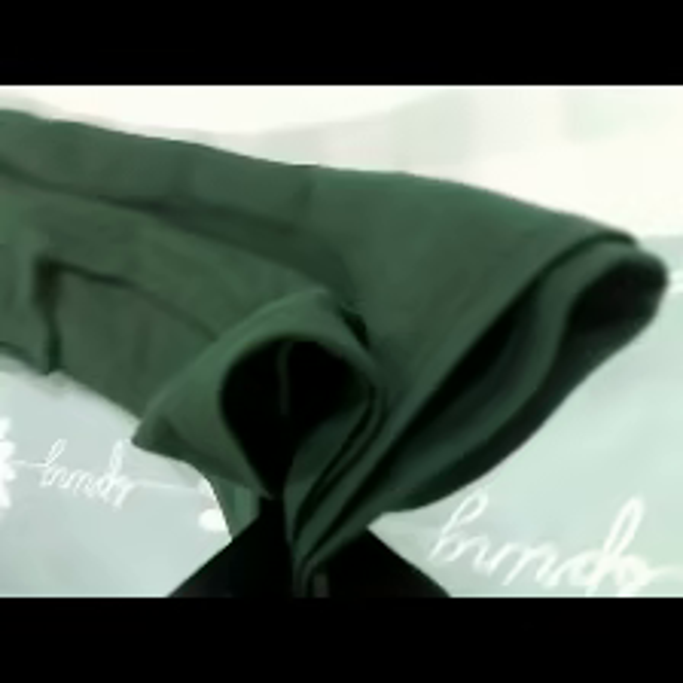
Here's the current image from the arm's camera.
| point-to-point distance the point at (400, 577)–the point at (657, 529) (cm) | 19.4 |
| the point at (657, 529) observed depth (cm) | 28.4 |
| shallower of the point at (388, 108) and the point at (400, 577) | point at (400, 577) |
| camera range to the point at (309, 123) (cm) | 36.0 |
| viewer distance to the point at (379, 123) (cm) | 33.7 |
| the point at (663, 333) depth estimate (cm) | 27.5 |
